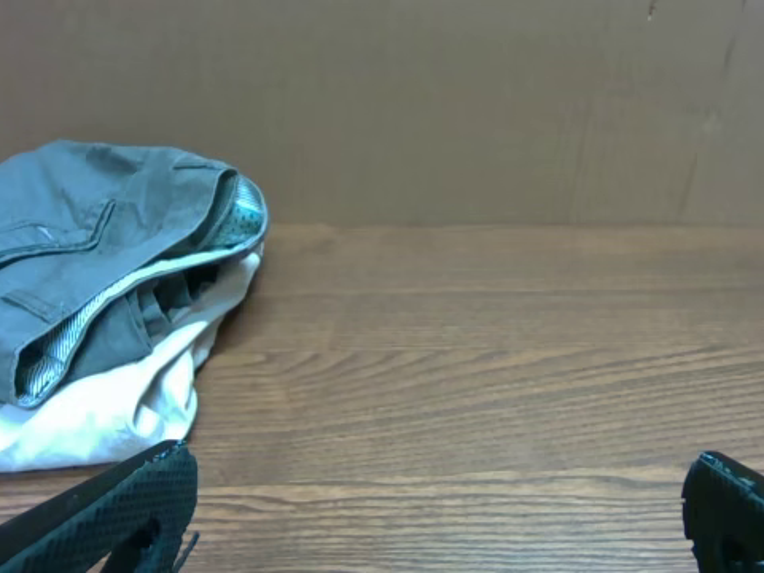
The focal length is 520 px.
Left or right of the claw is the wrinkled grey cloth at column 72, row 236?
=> Left
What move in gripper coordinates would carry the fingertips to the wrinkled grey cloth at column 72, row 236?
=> 27.3 centimeters to the left, then 5.9 centimeters down, then 28.3 centimeters forward
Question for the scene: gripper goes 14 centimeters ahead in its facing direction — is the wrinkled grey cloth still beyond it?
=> Yep
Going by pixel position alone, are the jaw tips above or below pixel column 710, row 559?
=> Above
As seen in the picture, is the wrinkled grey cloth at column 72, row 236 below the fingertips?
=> Nope
